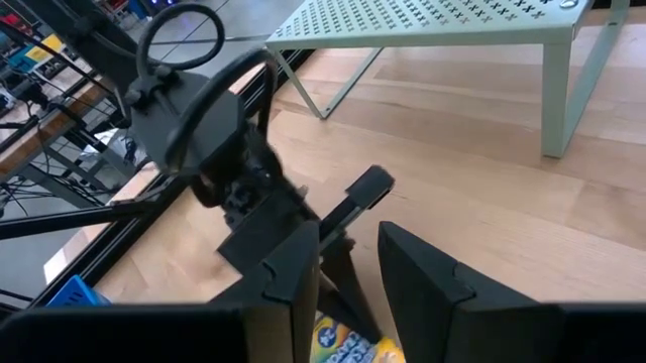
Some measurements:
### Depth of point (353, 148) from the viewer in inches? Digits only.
16.5

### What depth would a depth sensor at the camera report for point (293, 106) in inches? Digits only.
21.7

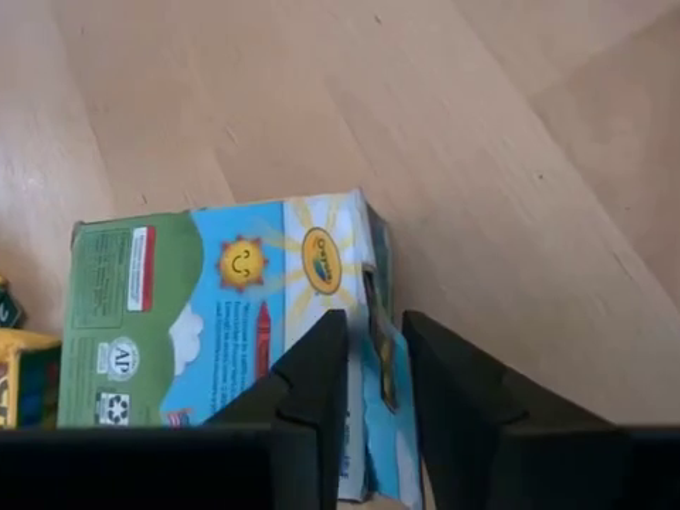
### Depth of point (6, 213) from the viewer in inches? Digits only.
8.0

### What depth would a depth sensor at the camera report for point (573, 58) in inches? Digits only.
4.9

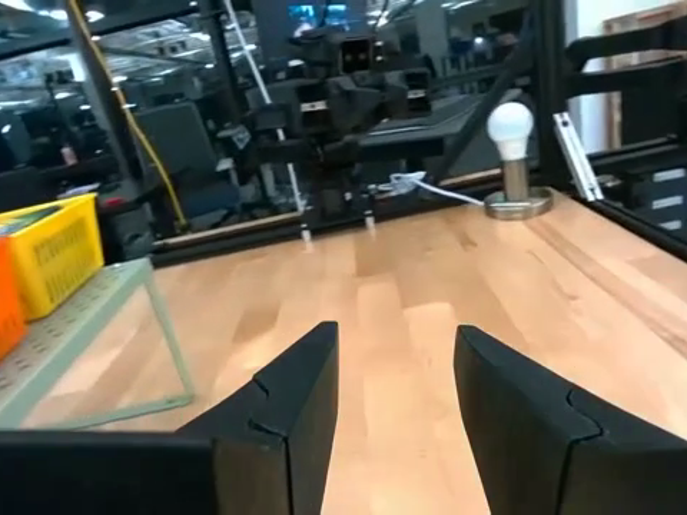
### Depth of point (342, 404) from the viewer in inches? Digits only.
13.6

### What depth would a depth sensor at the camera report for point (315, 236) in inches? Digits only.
27.3

